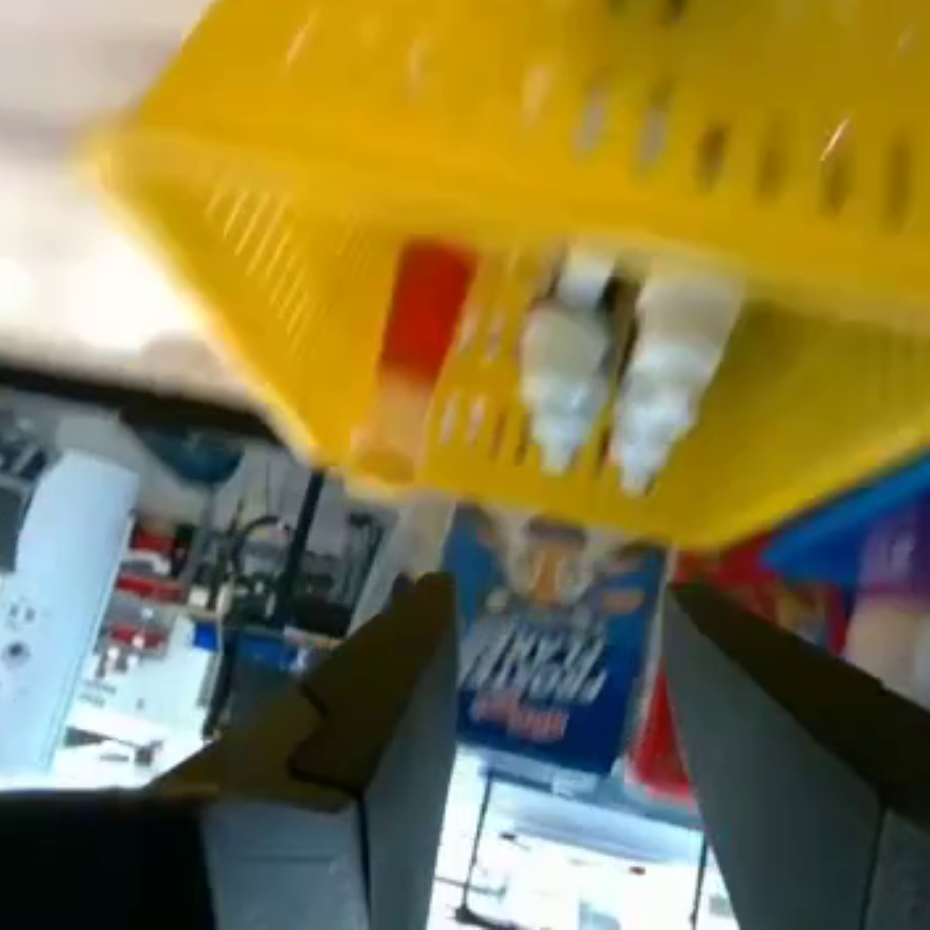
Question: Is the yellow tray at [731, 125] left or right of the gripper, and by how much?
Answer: 1.7 centimetres to the right.

